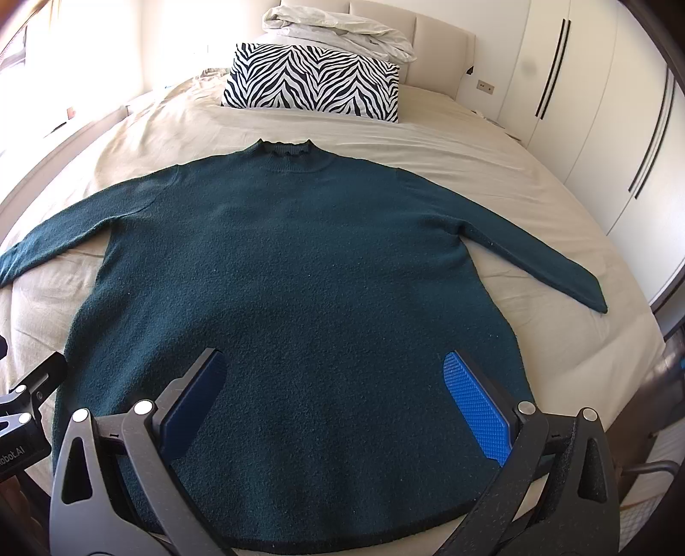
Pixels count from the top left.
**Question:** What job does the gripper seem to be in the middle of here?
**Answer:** It seems to be getting ready to handle or fold a sweater laid out flat on a bed.

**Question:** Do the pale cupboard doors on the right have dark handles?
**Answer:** Yes, long dark ones.

**Question:** From this vantage point, how far off is the surface at 290,72 in millimeters?
**Answer:** 631 millimetres

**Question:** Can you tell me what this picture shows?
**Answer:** A dark teal long-sleeved sweater is spread out on a bed with beige bedding and a zebra-striped pillow, with two gripper jaws with blue pads in the foreground.

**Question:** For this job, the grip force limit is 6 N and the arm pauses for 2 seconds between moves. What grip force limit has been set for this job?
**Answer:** The grip force limit is set to 6 N.

**Question:** Find out if the dark green knit sweater at pixel 296,273 is farther than 500 millimetres from the camera
(Y/N)
**Answer:** N

**Question:** If I drew a straight line from the surface at 291,127 to the dark green knit sweater at pixel 296,273, how long would it be in millimeters?
**Answer:** 462 millimetres

